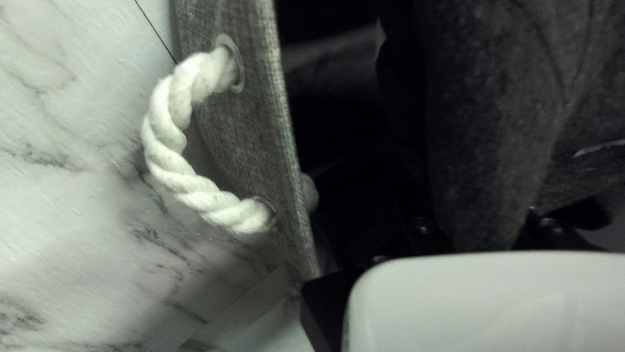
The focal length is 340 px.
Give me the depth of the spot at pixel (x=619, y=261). Maybe 7.7 cm.
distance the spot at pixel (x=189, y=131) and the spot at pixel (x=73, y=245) Just about 10.5 cm.
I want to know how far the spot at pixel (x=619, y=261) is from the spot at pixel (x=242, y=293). Roughly 28.4 cm in a straight line.
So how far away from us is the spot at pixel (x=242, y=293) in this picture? 31.6 cm.
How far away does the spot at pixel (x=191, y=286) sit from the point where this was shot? Depth: 28.4 cm.
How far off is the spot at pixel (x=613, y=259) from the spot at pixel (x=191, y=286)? approx 27.1 cm
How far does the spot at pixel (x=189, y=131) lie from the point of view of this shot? 22.5 cm, roughly.
